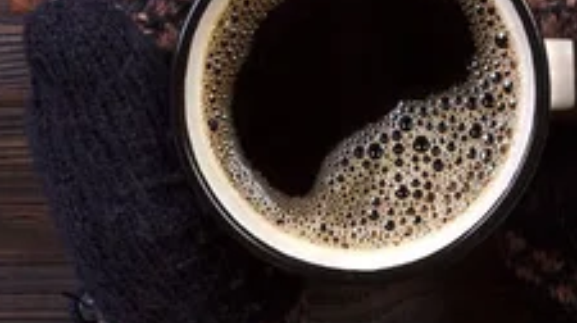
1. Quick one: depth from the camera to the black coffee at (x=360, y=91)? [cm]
46.3
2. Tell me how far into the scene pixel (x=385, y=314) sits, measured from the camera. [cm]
53.4
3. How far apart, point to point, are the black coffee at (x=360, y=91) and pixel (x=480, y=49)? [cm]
3.2
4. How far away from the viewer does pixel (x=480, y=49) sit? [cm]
45.0
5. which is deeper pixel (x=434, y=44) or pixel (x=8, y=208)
pixel (x=8, y=208)
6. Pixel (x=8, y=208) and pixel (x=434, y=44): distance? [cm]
14.4
